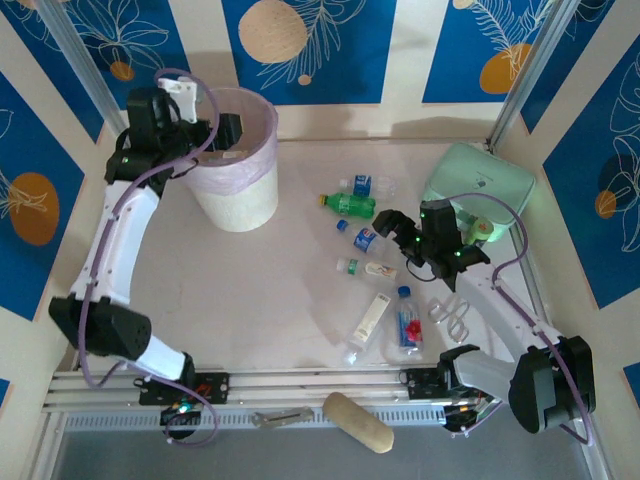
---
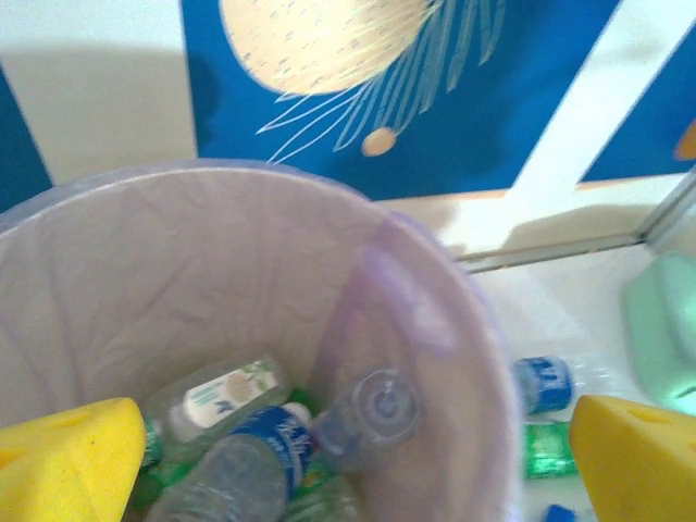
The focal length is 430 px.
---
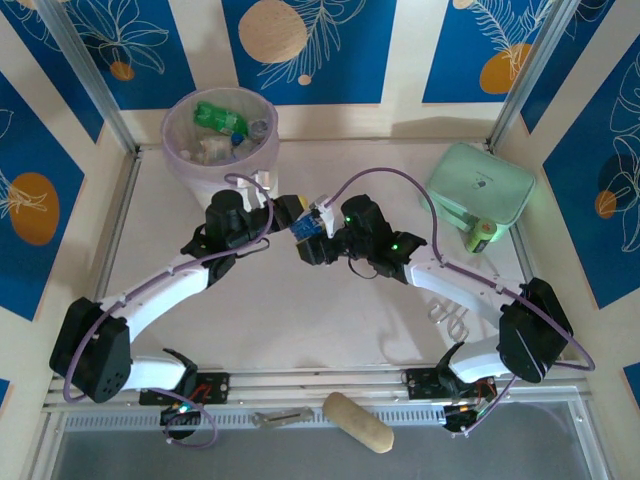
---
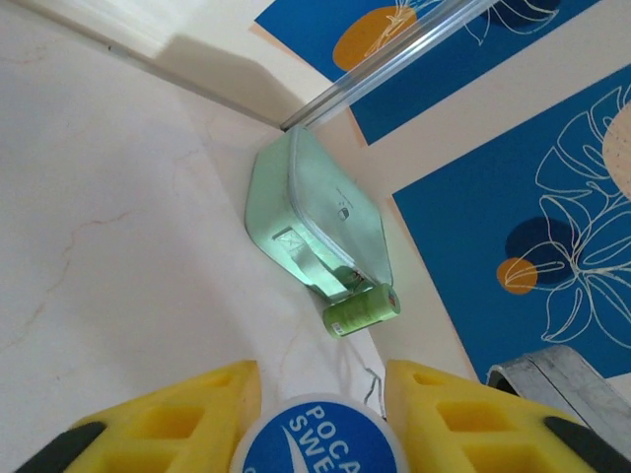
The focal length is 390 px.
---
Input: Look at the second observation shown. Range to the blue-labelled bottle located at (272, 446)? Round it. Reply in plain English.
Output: The blue-labelled bottle located at (272, 446) has a depth from the camera of 29 cm.
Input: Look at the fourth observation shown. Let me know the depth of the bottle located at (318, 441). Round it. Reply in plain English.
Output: As far as I can tell, the bottle located at (318, 441) is 7 cm from the camera.
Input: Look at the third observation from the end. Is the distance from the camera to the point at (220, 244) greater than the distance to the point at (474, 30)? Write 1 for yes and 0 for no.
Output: 0
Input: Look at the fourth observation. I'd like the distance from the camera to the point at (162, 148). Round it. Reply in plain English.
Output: Looking through the camera, the point at (162, 148) is about 47 cm away.
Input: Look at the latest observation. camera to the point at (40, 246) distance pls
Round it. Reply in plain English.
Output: The point at (40, 246) sits 30 cm from the camera.
